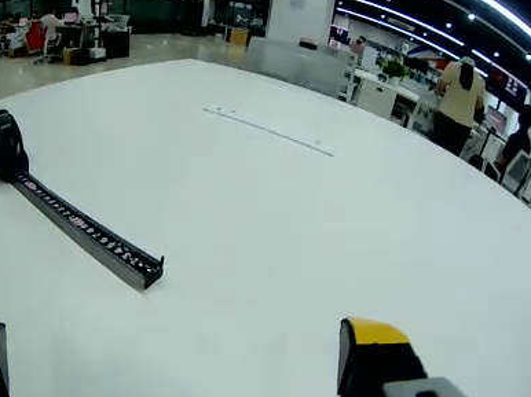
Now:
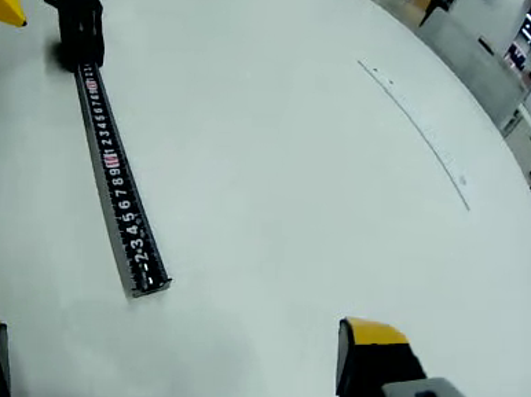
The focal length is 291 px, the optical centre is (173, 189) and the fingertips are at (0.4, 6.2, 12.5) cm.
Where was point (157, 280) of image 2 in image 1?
[154, 267]
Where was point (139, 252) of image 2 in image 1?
[131, 259]
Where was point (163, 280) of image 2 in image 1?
[157, 265]
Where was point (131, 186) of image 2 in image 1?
[101, 229]
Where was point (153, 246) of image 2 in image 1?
[140, 251]
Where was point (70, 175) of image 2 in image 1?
[44, 243]
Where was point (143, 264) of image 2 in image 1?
[139, 262]
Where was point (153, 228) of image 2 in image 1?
[134, 243]
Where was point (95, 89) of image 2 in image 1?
[35, 187]
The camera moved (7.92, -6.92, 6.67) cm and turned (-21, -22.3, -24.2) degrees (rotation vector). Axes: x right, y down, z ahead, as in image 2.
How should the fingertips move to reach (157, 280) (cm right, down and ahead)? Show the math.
Same point in image 1: (154, 267)
Lens distortion: small
Corrected for the turn = (154, 267) rotated by (21, 22.3, 24.2) degrees = (259, 171)
Disparity in y = 171 − 280 = -109 px
Pixels from centre = 171 − 189 = -18 px
Depth = (focal length × move down − pixels from centre × move ahead) / disparity = (291 × (-6.92) − (-18) × 6.67) / (-109) = (-2013.72 − (-120.06)) / (-109) = -1893.66 / (-109) = 17.4 cm
Right of the camera ≈ -1.0 cm
Down from the camera ≈ 5.6 cm
Offset = (right, down, depth) − fingertips = (-1.0, 5.6, 17.4) − (0.4, 6.2, 12.5) = (-1.4, -0.6, 4.9) cm
Would the fingertips close on that exact spot? no
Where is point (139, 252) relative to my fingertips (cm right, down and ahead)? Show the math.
Same point in image 1: (131, 259)
Lens distortion: small
Corrected for the turn = (131, 259) rotated by (21, 22.3, 24.2) degrees = (241, 154)
Disparity in x = 241 − 139 = 102 px
Pixels from centre = 241 − 173 = 68 px
Depth = (focal length × move right − pixels from centre × move ahead) / disparity = (291 × 7.92 − 68 × 6.67) / 102 = (2304.72 − 453.56) / 102 = 1851.16 / 102 = 18.1 cm
Right of the camera = (x − centre x) × depth / focal length = (139 − 173) × 18.1 / 291 = -2.1 cm
Down from the camera = (y − centre y) × depth / focal length = (252 − 189) × 18.1 / 291 = 3.9 cm
Offset = (right, down, depth) − fingertips = (-2.1, 3.9, 18.1) − (0.4, 6.2, 12.5) = (-2.5, -2.3, 5.6) cm
Would the fingertips close on that exact spot? no
